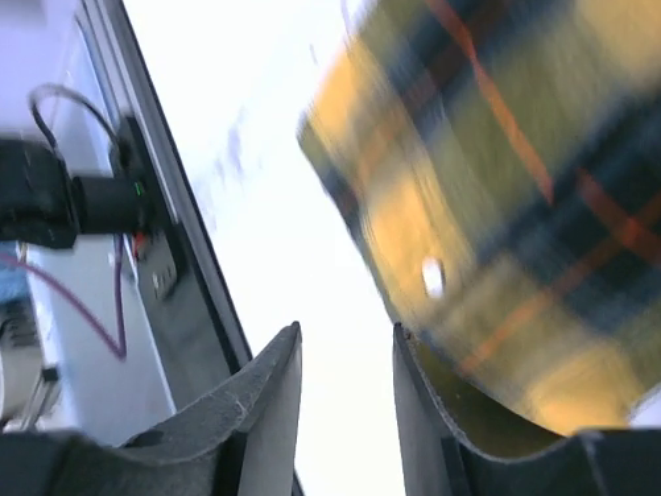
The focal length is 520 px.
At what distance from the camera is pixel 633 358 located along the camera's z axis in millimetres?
168

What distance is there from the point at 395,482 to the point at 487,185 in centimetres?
18.0

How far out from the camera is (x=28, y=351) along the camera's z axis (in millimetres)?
1120

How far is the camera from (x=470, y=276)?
19.8cm

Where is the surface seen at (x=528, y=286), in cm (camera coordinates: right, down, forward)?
(7.3, 1.4, 18.5)

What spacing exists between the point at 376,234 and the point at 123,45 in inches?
17.46

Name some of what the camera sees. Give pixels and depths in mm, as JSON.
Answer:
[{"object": "blurred shirt", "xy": [567, 187], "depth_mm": 164}]

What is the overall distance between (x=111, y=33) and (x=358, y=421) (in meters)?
0.50

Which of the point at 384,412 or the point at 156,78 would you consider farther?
the point at 156,78

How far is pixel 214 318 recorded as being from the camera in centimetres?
43.6

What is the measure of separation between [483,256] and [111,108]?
1.716 feet

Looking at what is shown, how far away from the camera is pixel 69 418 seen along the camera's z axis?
800mm

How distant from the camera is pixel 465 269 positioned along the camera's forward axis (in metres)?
0.20

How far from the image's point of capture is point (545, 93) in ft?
0.55

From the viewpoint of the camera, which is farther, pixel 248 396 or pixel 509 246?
pixel 509 246

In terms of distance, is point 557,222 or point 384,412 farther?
point 384,412

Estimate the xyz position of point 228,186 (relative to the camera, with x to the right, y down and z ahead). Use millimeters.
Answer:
(-79, -48, 409)

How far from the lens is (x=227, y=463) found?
0.06 metres
